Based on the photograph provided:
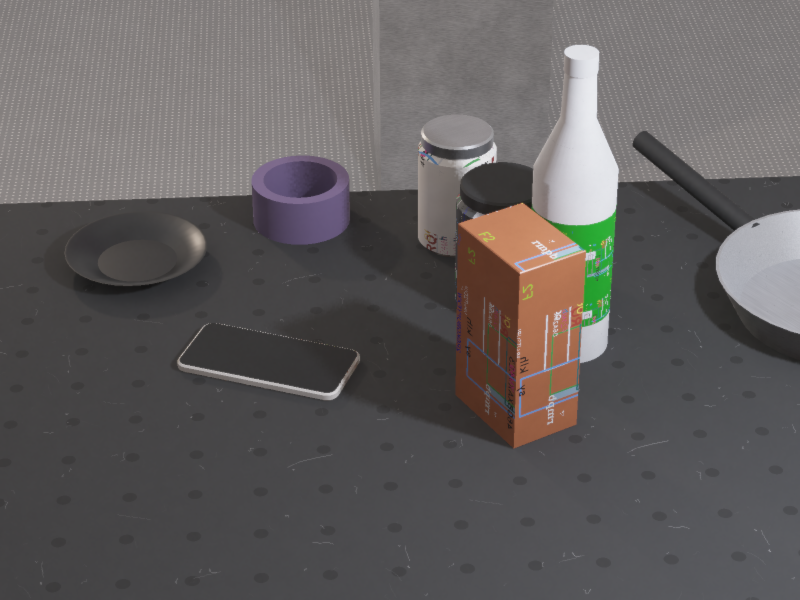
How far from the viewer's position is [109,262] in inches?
79.02

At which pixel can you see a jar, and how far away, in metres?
(445, 172), 1.963 metres

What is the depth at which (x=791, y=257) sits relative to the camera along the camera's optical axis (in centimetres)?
200.7

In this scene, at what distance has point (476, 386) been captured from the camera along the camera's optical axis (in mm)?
1781

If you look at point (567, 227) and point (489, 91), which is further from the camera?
point (489, 91)

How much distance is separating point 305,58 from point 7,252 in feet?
6.92

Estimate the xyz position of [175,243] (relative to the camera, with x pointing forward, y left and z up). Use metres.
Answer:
(2.032, 0.227, 0.057)

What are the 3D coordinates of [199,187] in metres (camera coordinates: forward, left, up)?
(3.644, 0.364, 0.204)

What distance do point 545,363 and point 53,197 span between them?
80.67 inches

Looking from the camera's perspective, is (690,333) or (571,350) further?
(690,333)

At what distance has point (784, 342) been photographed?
1854mm

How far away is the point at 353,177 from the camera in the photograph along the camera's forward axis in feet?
12.05

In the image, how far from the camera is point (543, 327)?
170.1cm

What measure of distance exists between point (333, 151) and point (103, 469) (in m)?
2.07

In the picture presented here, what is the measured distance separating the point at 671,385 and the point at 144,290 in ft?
1.72

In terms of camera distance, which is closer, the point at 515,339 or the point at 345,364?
the point at 515,339

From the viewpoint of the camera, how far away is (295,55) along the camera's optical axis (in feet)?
13.44

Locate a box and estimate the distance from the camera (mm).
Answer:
(519, 323), 1683 mm

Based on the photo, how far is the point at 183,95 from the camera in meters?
3.95
